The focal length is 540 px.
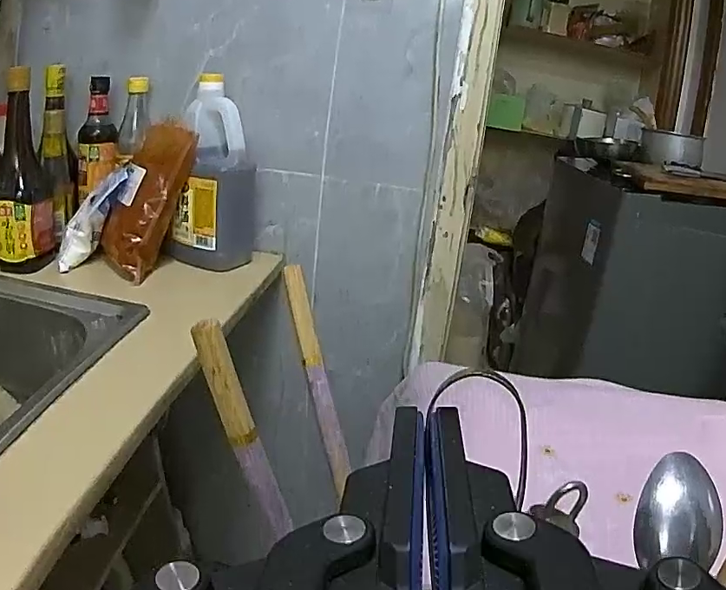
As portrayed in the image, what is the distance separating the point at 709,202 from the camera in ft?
3.290

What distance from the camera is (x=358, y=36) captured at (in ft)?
2.113

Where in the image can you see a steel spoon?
(677, 510)

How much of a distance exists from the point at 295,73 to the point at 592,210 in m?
0.798

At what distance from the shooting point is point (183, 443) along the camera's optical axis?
0.916 m

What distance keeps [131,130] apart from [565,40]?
1635mm

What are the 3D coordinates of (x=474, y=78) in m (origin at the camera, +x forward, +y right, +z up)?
(0.658, 0.143, 0.288)

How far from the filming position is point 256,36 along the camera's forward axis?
2.169 feet

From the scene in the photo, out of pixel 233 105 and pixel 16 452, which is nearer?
pixel 16 452

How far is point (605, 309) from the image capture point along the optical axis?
108.5cm

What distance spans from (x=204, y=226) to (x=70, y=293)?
0.635 ft

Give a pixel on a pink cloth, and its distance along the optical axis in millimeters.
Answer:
[657, 427], 439 millimeters

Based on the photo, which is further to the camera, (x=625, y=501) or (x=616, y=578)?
(x=625, y=501)

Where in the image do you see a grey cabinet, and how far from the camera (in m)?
(648, 279), 1.053 m

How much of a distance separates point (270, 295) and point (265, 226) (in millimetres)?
105

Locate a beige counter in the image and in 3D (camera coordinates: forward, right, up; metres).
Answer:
[24,445], at (0.340, -0.264, -0.115)

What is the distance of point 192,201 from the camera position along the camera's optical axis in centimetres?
65.7

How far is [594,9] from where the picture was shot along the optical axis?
1680 mm

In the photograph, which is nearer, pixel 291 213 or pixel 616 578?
pixel 616 578

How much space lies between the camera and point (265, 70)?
2.224 ft

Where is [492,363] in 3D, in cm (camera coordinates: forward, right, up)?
(177.1, 43.7, -23.4)
